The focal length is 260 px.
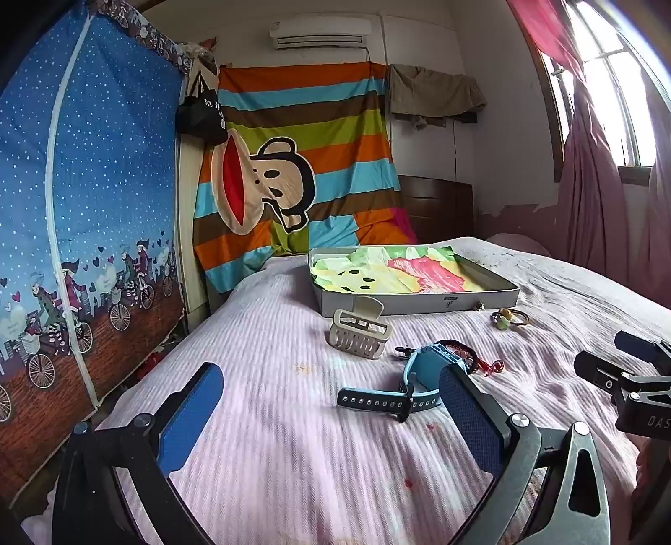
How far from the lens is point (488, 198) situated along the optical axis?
155.3cm

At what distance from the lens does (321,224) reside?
1.439 metres

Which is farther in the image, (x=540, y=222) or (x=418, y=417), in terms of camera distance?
(x=540, y=222)

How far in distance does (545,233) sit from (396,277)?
1.181m

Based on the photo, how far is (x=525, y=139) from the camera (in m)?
1.018

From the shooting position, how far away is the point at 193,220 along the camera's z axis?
1.279m

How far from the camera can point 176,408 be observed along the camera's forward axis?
7.0 cm

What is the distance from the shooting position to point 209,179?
129.0cm

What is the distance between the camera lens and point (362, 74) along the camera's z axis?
4.703 feet

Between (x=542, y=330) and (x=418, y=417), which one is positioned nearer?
(x=418, y=417)

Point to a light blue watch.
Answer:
(412, 377)

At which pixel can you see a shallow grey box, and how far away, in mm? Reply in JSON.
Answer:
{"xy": [419, 303], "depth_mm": 333}

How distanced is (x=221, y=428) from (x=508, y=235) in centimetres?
154.2

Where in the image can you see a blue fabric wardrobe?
(83, 210)

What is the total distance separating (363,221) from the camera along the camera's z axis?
1.484m

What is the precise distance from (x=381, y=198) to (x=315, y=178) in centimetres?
44.1

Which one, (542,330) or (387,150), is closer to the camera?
(542,330)

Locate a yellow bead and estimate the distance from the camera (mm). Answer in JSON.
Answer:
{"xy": [509, 317], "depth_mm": 291}

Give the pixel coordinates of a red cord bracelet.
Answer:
(474, 358)

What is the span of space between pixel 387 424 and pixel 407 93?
6.801ft

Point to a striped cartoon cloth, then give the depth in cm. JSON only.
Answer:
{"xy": [302, 167], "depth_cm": 153.4}

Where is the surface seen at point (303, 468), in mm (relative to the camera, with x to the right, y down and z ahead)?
(-16, 101, 122)

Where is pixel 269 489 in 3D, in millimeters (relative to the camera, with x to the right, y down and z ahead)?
(-33, 106, 106)
